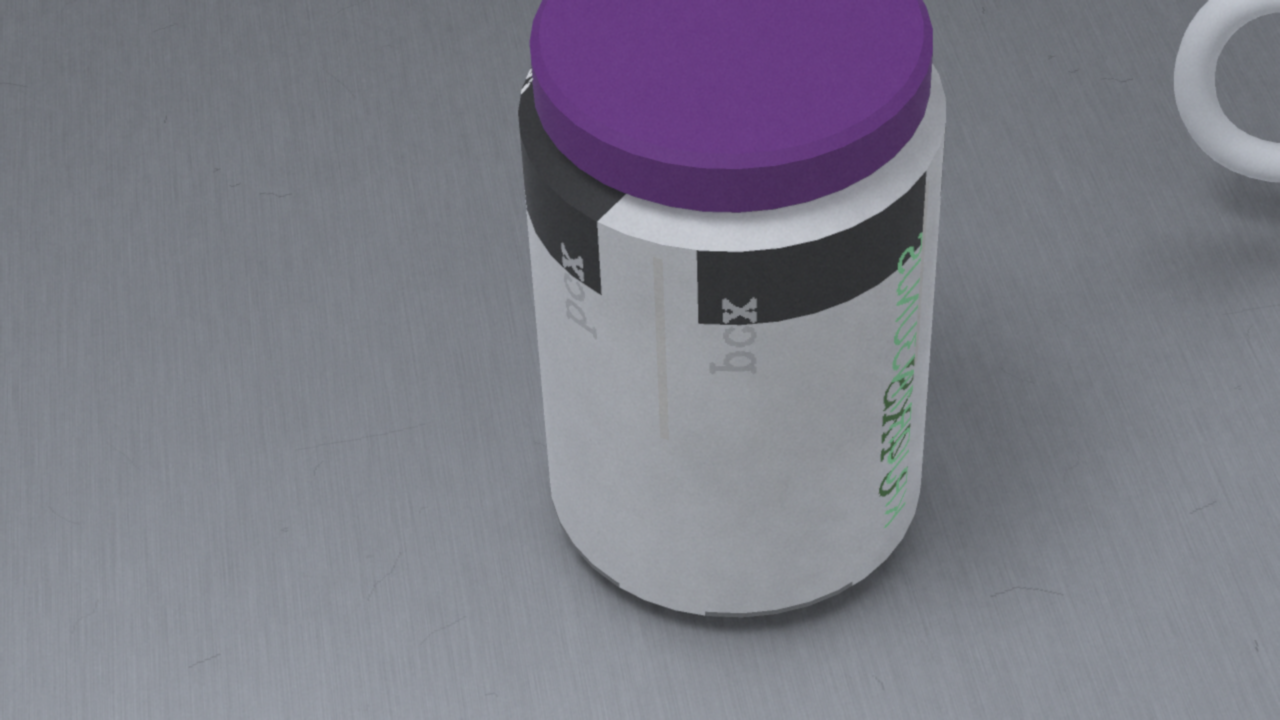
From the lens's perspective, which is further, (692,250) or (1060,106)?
(1060,106)

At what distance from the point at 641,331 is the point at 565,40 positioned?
0.196 ft

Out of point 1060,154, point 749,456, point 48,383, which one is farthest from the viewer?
point 1060,154

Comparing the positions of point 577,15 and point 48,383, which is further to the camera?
point 48,383

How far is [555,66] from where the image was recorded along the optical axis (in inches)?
19.63

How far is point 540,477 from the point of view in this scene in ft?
1.997

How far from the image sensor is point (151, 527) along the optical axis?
1.974 feet

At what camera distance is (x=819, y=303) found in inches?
19.83

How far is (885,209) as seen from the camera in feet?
1.629

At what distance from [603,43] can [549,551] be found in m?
0.140

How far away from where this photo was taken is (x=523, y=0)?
73.8 centimetres

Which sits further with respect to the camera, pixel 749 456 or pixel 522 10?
pixel 522 10

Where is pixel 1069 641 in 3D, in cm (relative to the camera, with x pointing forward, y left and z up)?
(56.9, -9.6, -6.3)

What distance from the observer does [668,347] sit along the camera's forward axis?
1.677 ft

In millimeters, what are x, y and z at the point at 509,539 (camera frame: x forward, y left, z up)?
(596, 31, -42)

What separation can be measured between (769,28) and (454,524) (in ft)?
0.515

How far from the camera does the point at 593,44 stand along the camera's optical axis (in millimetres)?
503

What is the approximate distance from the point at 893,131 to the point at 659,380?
0.072m

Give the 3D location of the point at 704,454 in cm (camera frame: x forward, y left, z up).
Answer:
(53.2, -1.3, -2.0)

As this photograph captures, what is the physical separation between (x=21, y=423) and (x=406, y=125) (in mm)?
140

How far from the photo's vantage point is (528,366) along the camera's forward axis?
2.083 ft

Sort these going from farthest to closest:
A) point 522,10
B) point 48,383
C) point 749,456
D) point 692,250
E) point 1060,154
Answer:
1. point 522,10
2. point 1060,154
3. point 48,383
4. point 749,456
5. point 692,250

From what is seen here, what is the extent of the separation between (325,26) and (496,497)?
190 millimetres
